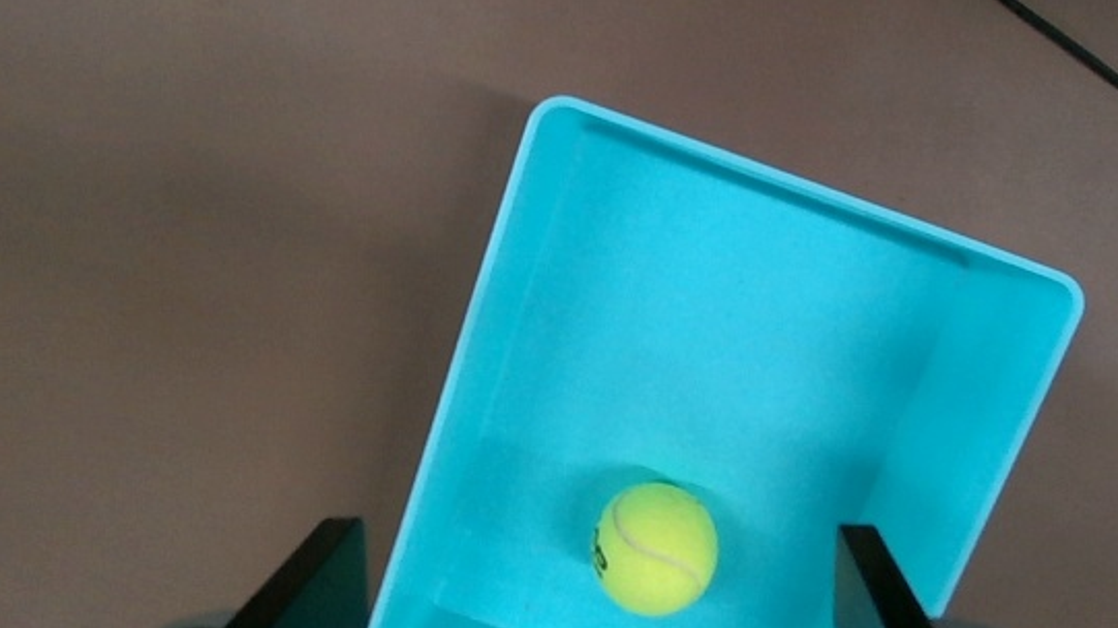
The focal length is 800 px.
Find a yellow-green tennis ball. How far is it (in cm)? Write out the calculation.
Position in the image: (651, 546)
Endpoints: (655, 484), (655, 614)
Span in the image = 614 - 484 = 130 px
Real span: about 6.3 cm
Distance = focal length * real span / span in the image = 800 * 6.3 / 130 = 38.8 cm
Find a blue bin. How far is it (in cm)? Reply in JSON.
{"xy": [699, 319], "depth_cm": 43.4}
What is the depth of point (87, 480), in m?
0.453
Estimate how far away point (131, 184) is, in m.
0.424
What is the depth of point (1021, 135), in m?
0.416
